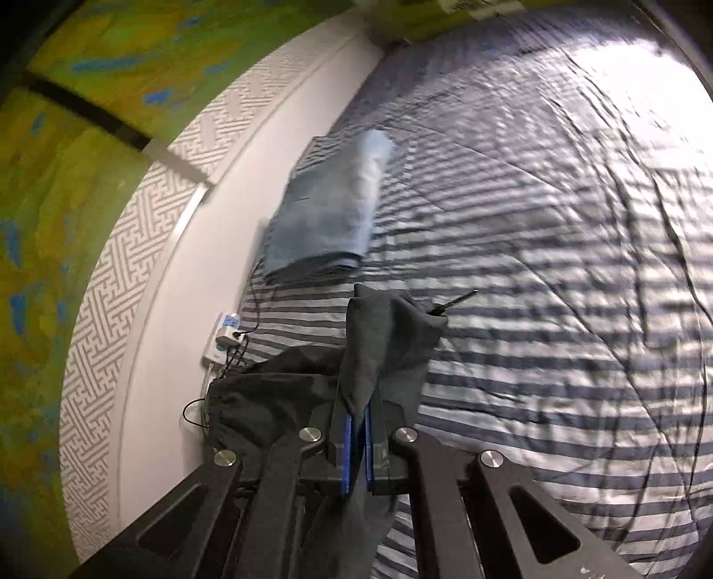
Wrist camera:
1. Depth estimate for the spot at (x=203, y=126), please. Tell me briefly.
Roughly 47.2 centimeters.
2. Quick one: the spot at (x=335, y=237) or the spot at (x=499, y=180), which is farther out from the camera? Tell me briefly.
Farther: the spot at (x=335, y=237)
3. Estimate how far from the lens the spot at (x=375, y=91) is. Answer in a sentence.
I'd say 74.2 centimeters.
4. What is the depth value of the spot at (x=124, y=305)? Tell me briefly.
Approximately 41.0 centimeters.
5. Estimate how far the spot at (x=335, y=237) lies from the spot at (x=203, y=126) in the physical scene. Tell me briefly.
Just about 48.0 centimeters.
